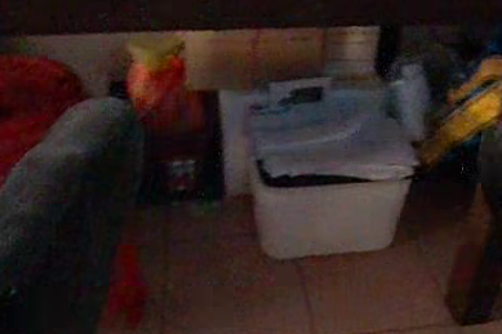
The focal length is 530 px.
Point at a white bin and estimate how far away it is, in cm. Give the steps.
Pixel: (327, 190)
Edge pixels: (253, 209), (397, 225)
Apparent span = √((397 − 253)² + (225 − 209)²) = 145 px
True span ≈ 30.7 cm
Depth = focal length × true span / apparent span = 530 × 30.7 / 145 = 112.2 cm
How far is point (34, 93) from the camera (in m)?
0.818
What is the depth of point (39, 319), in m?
0.062
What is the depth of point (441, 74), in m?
1.200
